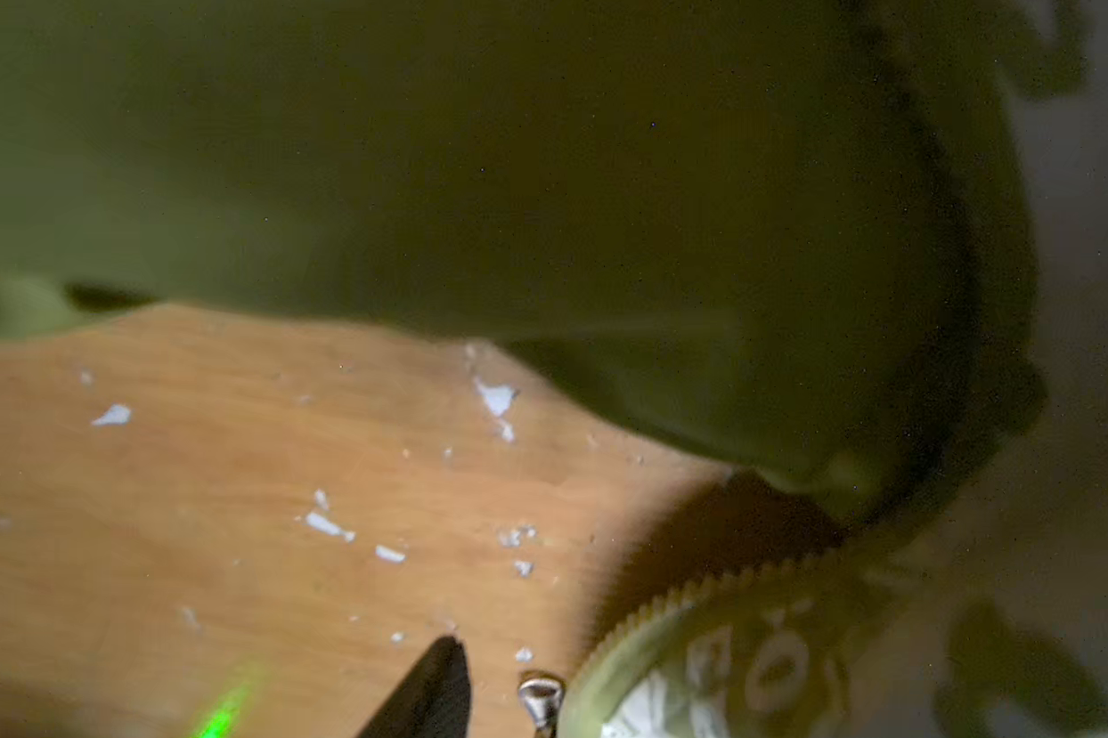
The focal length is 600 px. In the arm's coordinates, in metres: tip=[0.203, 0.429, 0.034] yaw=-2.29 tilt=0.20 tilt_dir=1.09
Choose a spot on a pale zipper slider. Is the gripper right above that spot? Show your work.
Pale zipper slider: pixel (538, 689)
Where the gripper would land: (661, 528)
Offset right in the image ≈ -0.030 m
Offset up in the image ≈ -0.060 m
Image right, in the arm's axes = (cos(yaw), sin(yaw)) = (cos(-2.29), sin(-2.29)) = (-0.659, -0.752)
Image up, in the arm's axes = (-sin(yaw), cos(yaw)) = (0.752, -0.659)
Move = offset right × image right + offset up × image up = -0.030 × (-0.659, -0.752) + (-0.060) × (0.752, -0.659) = (-0.025, 0.062) m
Target = tip + move = (0.203, 0.429) + (-0.025, 0.062) = (0.178, 0.491) m
Distance to move = √((-0.025)² + 0.062²) = 0.067 m
Lined up (within 0.02 m)? 0.067 ≥ 0.02, so no
